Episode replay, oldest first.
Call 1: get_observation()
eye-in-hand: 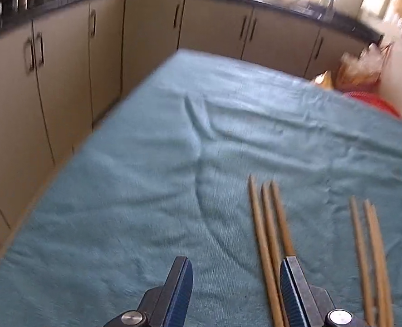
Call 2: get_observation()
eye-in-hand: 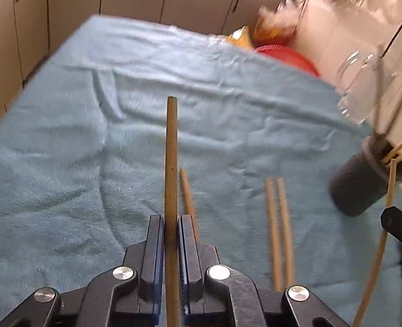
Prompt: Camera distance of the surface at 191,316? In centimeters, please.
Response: roughly 6.8 centimeters

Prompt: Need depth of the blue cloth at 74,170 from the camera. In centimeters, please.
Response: roughly 23.5 centimeters

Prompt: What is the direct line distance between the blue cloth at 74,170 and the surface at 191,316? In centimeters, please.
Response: roughly 21.3 centimeters

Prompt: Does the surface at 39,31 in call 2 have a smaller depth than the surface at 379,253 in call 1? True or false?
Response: false

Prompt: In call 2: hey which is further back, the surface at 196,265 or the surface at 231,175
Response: the surface at 231,175

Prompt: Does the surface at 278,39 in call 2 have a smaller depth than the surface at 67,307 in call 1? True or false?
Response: false

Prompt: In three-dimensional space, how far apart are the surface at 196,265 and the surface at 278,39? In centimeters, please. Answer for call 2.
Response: roughly 133.3 centimeters

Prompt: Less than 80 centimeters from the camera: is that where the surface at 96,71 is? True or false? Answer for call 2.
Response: true

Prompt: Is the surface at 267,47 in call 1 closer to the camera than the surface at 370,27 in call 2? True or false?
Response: false

